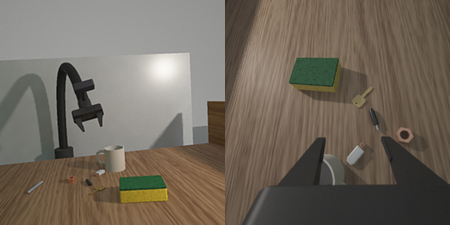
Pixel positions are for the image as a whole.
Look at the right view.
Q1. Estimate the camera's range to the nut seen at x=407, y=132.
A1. 24.6 centimeters

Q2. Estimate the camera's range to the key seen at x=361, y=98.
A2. 29.2 centimeters

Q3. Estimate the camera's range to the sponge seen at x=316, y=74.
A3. 29.7 centimeters

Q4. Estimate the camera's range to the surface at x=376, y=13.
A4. 35.2 centimeters

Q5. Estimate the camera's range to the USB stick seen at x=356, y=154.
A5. 25.7 centimeters

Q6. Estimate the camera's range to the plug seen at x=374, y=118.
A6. 26.5 centimeters

